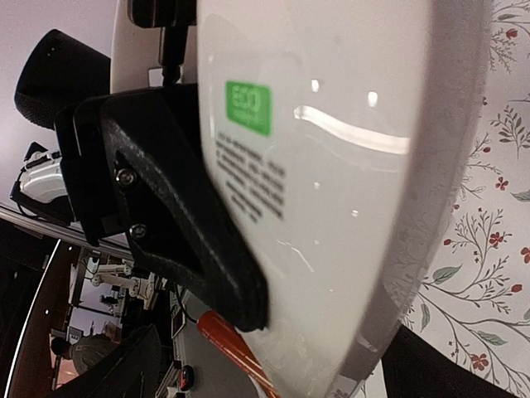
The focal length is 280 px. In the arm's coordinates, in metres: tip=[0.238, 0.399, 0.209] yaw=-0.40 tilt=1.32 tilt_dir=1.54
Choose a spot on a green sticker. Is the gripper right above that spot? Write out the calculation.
Green sticker: at (249, 101)
Going straight down, the gripper lands at: (458, 343)
Error right in the image ≈ 0.067 m, after correcting for the viewing angle (in raw pixels, the point is left of the landing spot)
Error up in the image ≈ 0.017 m
Image right, in the arm's axes = (cos(yaw), sin(yaw)) = (cos(-0.40), sin(-0.40)) = (0.921, -0.389)
Image up, in the arm's axes = (-sin(yaw), cos(yaw)) = (0.389, 0.921)
Move = error right · image right + error up · image up = 0.067 · (0.921, -0.389) + 0.017 · (0.389, 0.921) = (0.068, -0.010) m
New position = tip + move = (0.238, 0.399) + (0.068, -0.010) = (0.306, 0.389) m
Distance to move = √(0.068² + (-0.010)²) = 0.069 m
Lined up (within 0.02 m)? 0.069 ≥ 0.02, so no
